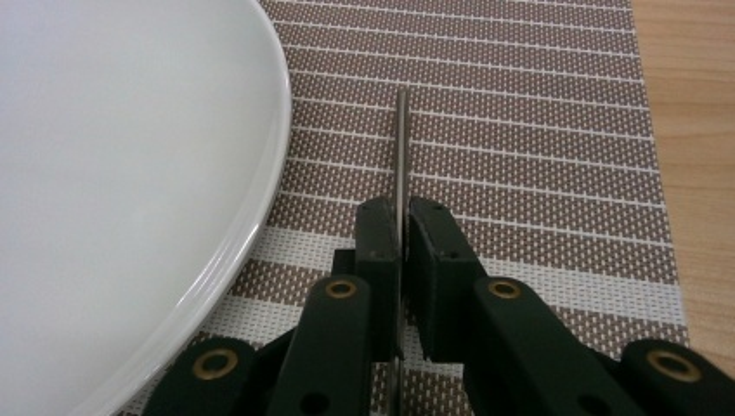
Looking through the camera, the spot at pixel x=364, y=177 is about 4.9in away.
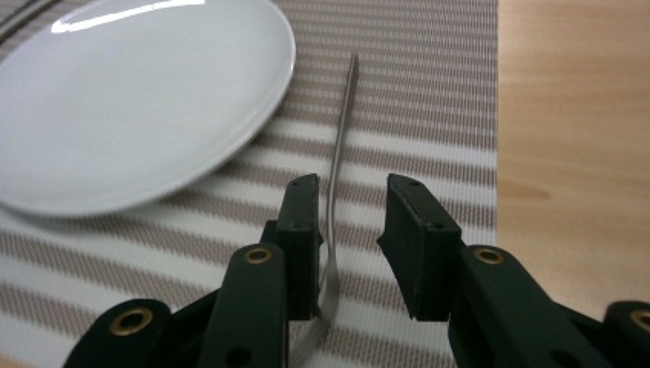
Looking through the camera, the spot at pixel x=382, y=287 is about 5.6in away.
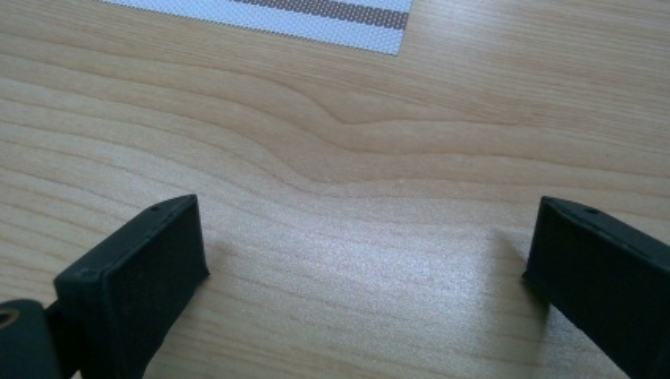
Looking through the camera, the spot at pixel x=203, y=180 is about 4.4in away.
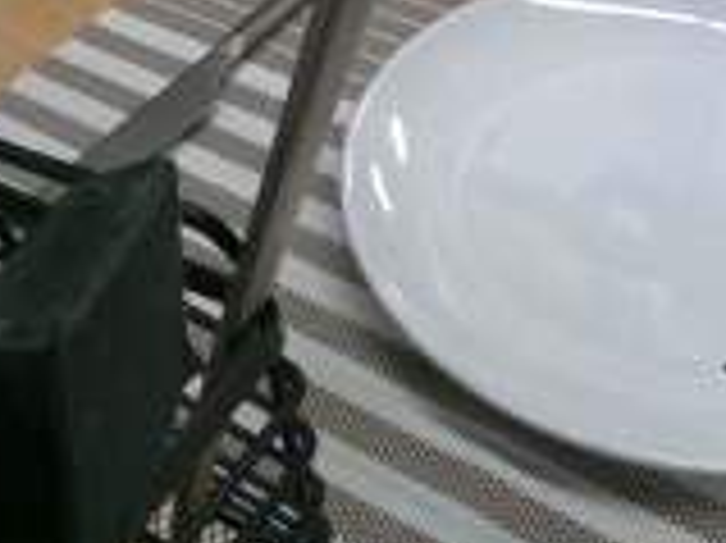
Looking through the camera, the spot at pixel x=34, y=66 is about 14.7in away.
